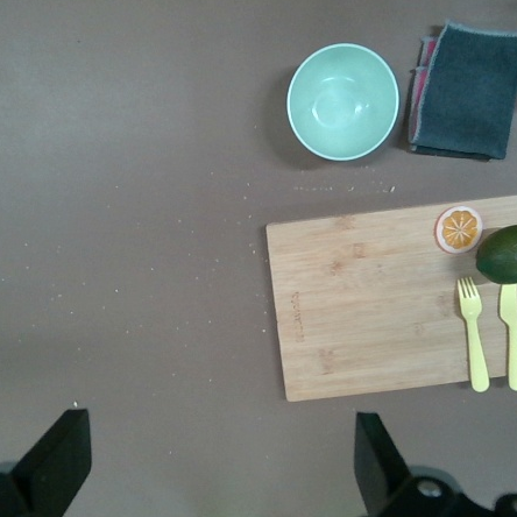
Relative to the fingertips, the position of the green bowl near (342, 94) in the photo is higher.
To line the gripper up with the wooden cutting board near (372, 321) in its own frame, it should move 0.161 metres right and 0.067 metres down.
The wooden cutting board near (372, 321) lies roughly 0.436 metres from the fingertips.
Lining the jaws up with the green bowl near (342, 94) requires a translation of 0.113 metres right and 0.206 metres up.
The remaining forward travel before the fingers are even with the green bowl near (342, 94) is 0.375 metres.
